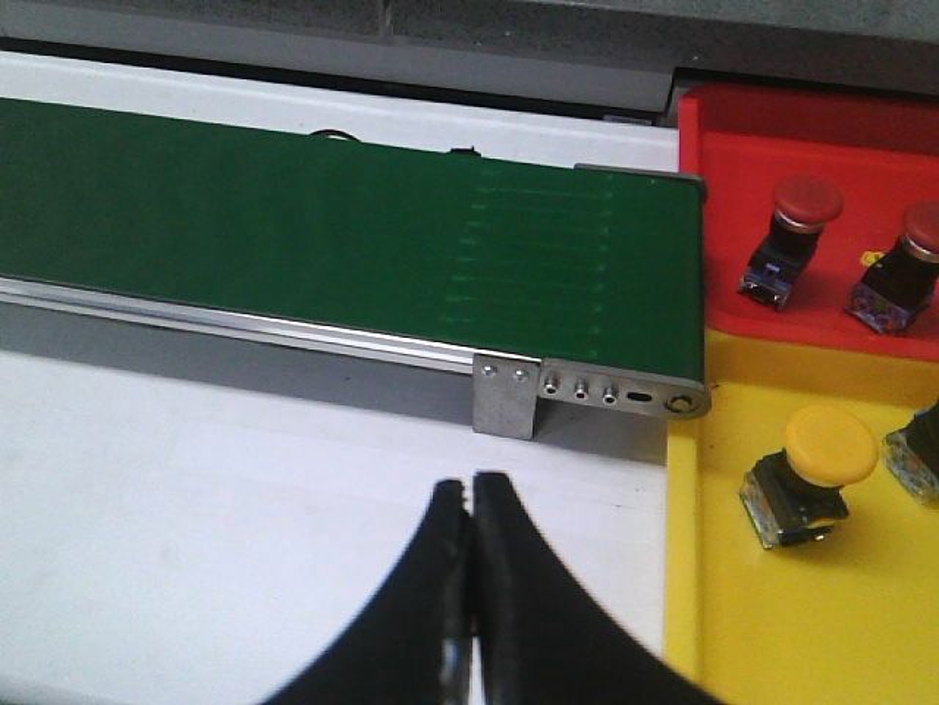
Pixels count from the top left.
Straight-line range from the fingertips to the yellow tray at (x=732, y=616): 268 mm.
